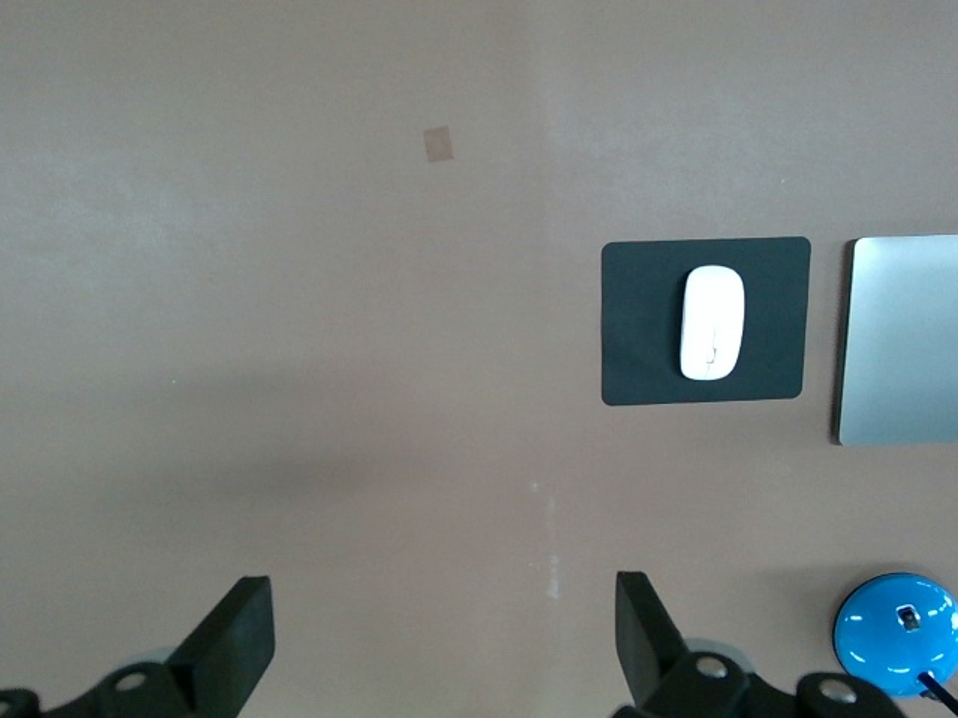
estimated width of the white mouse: 59 mm
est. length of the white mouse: 111 mm
